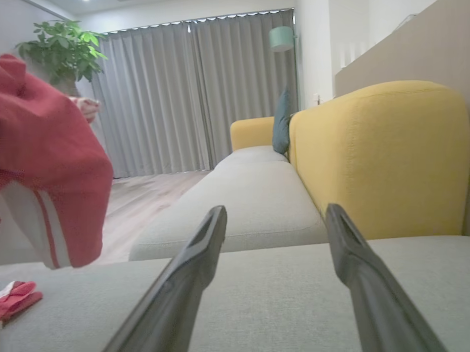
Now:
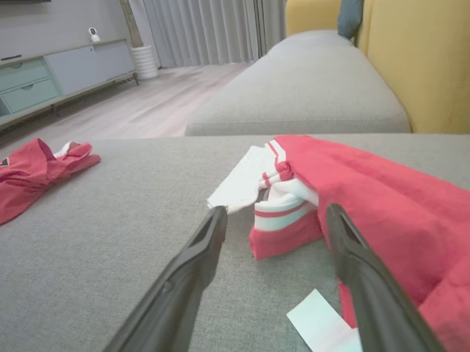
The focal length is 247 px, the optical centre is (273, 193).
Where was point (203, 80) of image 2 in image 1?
[156, 189]
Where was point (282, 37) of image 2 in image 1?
[229, 150]
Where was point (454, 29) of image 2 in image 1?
[336, 166]
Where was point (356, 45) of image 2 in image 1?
[288, 159]
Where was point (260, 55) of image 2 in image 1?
[210, 166]
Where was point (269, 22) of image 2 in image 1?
[217, 139]
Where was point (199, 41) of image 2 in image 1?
[153, 154]
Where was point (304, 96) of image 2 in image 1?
[239, 213]
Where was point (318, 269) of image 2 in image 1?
out of view
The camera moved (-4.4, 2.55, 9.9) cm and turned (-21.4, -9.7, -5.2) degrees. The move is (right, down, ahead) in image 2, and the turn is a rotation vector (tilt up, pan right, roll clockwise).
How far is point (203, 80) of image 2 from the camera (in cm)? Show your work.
Same point in image 1: (156, 189)
Lens distortion: small
Without the rotation = (156, 189) rotated by (21.4, 9.7, 5.2) degrees = (202, 86)
Disparity in y = 86 - 80 = 6 px, too small to triangulate
Depth by eye ~ 266.3 cm
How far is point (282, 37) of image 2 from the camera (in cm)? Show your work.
Same point in image 1: (229, 150)
Lens distortion: small
Without the rotation = (229, 150) rotated by (21.4, 9.7, 5.2) degrees = (278, 42)
Disparity in y = 42 - 37 = 5 px, too small to triangulate
Depth by eye ~ 323.2 cm
